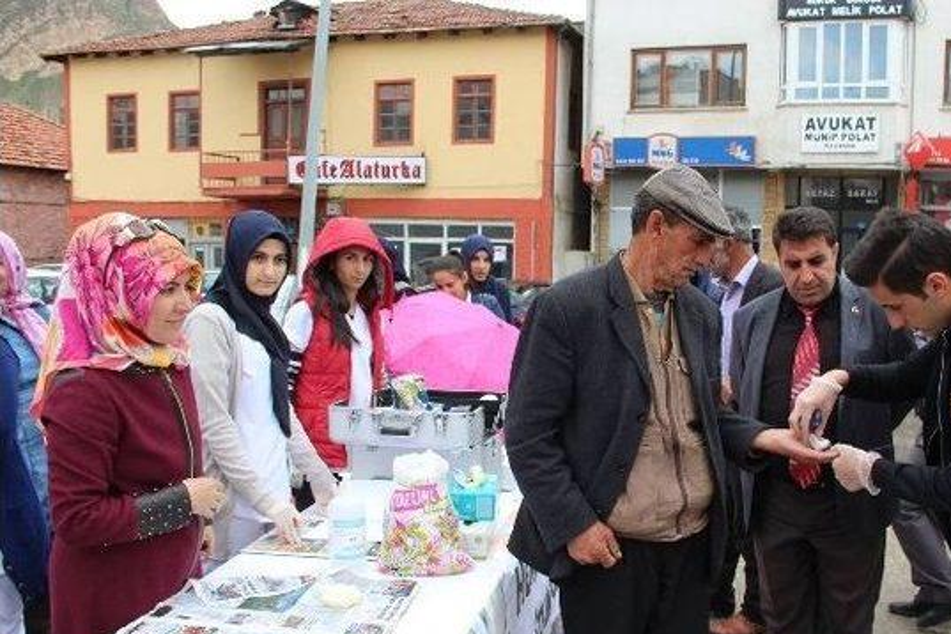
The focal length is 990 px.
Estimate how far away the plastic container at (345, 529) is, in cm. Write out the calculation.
Edge pixels: (347, 492), (346, 558)
Actual span ≈ 19.0 cm
Span in pixels = √((347 − 346)² + (558 − 492)²) = 66 px
Distance from the camera = focal length × actual span ÷ span in pixels = 990 × 19.0 ÷ 66 = 285.0 cm
